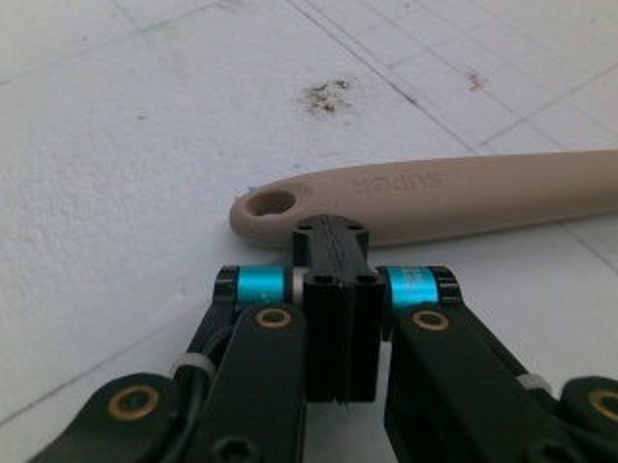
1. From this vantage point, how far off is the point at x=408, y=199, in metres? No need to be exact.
about 0.10 m
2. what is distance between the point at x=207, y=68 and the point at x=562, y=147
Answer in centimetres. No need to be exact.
about 13 cm
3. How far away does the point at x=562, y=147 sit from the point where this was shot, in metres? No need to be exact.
about 0.14 m
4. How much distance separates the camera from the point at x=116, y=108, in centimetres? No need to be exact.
about 15 cm
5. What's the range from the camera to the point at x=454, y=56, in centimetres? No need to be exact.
about 17 cm
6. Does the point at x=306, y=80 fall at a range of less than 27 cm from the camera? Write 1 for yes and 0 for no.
1
